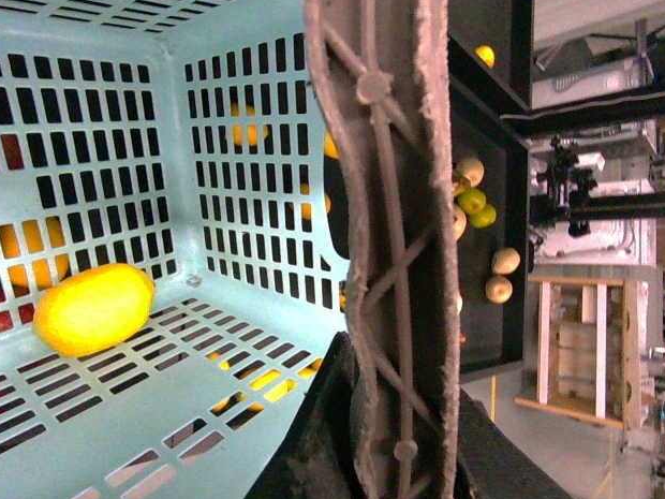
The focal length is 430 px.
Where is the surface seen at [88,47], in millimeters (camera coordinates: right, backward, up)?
(-159, -278, 132)

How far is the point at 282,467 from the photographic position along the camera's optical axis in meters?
0.063

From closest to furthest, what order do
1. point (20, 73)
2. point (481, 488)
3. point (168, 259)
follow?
point (481, 488), point (20, 73), point (168, 259)

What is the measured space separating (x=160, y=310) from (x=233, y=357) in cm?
9.6

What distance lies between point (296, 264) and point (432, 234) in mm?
243

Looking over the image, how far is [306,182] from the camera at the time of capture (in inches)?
11.57

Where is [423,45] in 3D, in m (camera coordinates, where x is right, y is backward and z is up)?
(0.014, -0.065, 0.031)

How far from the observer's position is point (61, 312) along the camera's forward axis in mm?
268

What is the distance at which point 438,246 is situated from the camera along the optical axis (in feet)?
0.226

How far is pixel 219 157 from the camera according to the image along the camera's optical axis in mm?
323

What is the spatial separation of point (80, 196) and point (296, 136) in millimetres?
156

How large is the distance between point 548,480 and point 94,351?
0.976 feet

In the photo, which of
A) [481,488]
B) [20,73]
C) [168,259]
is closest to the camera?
[481,488]

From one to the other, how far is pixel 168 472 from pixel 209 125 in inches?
9.10

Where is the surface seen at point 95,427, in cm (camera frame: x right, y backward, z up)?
(-12.9, -23.1, -9.7)

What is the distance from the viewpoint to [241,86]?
0.952 feet

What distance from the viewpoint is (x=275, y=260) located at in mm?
321

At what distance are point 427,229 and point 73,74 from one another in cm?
30.1

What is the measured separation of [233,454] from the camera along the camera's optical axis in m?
0.221

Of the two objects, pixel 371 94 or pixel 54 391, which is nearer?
pixel 371 94

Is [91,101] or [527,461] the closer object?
[527,461]

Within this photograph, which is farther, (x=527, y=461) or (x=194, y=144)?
(x=194, y=144)

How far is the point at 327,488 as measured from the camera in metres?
0.062
